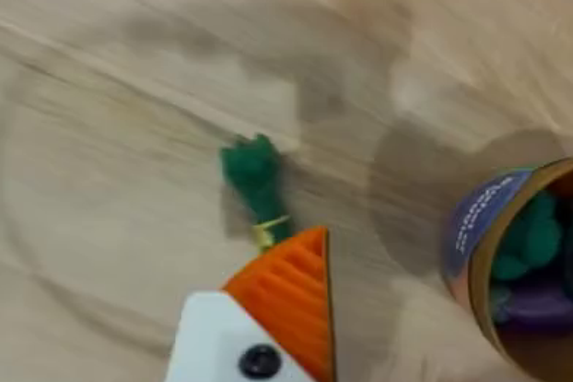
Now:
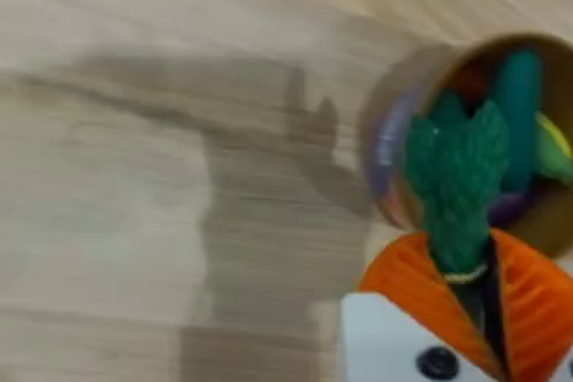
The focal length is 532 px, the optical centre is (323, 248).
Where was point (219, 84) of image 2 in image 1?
[313, 128]
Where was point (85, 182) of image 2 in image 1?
[165, 195]
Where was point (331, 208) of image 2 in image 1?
[393, 269]
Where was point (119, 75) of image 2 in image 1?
[220, 102]
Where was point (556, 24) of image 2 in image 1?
out of view
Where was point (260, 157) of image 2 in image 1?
[336, 206]
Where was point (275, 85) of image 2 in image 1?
[367, 139]
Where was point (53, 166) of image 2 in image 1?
[139, 174]
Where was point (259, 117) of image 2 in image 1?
[344, 167]
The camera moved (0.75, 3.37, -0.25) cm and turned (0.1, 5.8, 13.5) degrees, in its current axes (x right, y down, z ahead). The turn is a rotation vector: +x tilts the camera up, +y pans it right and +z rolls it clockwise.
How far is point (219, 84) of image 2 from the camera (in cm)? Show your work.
Match in image 1: (313, 128)
Lens distortion: small
Without the rotation = (313, 128) rotated by (-0.1, -5.8, -13.5) degrees = (231, 140)
Disparity in y = 140 - 84 = 56 px
Pixels from centre = 140 - 248 = -108 px
Depth = (focal length * move down - pixels from centre * move ahead) / disparity = (532 * 3.37 - (-108) * (-0.25)) / 56 = (1792.84 - 27) / 56 = 1765.84 / 56 = 31.5 cm
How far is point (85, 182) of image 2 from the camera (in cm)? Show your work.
Match in image 1: (165, 195)
Lens distortion: small
Without the rotation = (165, 195) rotated by (-0.1, -5.8, -13.5) degrees = (97, 240)
Disparity in y = 240 - 182 = 58 px
Pixels from centre = 240 - 248 = -8 px
Depth = (focal length * move down - pixels from centre * move ahead) / disparity = (532 * 3.37 - (-8) * (-0.25)) / 58 = (1792.84 - 2) / 58 = 1790.84 / 58 = 30.9 cm
